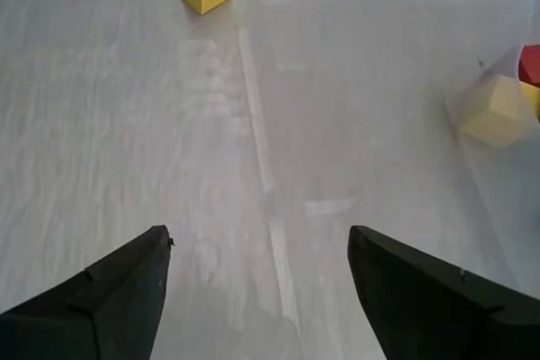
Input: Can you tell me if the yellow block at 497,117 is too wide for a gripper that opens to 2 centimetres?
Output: yes
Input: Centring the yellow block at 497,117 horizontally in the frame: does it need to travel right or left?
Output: left
